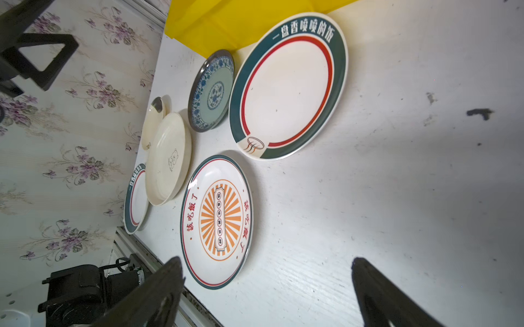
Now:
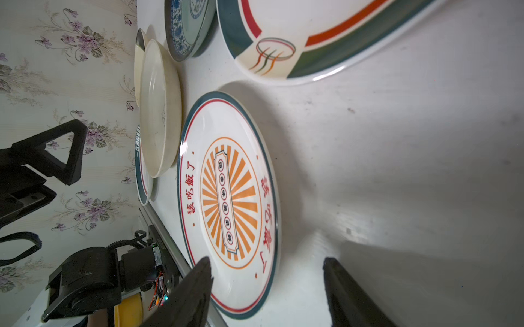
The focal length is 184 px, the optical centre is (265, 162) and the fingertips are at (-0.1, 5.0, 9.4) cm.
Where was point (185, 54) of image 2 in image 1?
[201, 127]
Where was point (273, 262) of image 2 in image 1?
[248, 243]
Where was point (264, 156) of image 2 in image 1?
[247, 190]
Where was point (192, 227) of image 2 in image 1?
[189, 241]
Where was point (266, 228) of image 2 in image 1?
[245, 228]
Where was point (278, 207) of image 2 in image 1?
[252, 214]
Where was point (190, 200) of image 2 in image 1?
[190, 221]
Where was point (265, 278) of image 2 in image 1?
[241, 257]
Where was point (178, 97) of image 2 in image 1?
[189, 152]
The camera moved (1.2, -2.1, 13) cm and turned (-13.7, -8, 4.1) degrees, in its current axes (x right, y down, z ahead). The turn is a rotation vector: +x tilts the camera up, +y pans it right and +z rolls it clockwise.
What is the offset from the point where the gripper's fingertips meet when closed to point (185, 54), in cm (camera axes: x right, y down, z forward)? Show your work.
Match in image 1: (201, 127)
Lens distortion: small
Corrected for the turn = (201, 127) rotated by (13.7, 8, -4.1) degrees = (221, 85)
Parallax in x = 221 - 185 = 36 px
Pixels from centre = 221 - 265 = -44 px
Depth = (focal length * move right - pixels from centre * move ahead) / parallax = (184 * 1.2 - (-44) * 13) / 36 = (220.8 - (-572)) / 36 = 792.8 / 36 = 22.0 cm
Right of the camera ≈ -9.6 cm
Down from the camera ≈ -12.2 cm
From the fingertips = (right, down, depth) - fingertips = (-9.6, -12.2, 22.0) - (-0.1, 5.0, 9.4) = (-9.5, -17.2, 12.6) cm
Between the fingers? no
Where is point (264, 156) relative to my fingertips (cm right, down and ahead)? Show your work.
Match in image 1: (247, 190)
Lens distortion: small, but non-square pixels can throw off triangulation
Estimated depth ≈ 11.0 cm
Right of the camera = (x - centre x) * depth / focal length = (264 - 265) * 11.0 / 184 = -0.1 cm
Down from the camera = (y - centre y) * depth / focal length = (156 - 162) * 11.0 / 184 = -0.4 cm
From the fingertips = (right, down, depth) - fingertips = (-0.1, -0.4, 11.0) - (-0.1, 5.0, 9.4) = (0.0, -5.4, 1.6) cm
Between the fingers? no
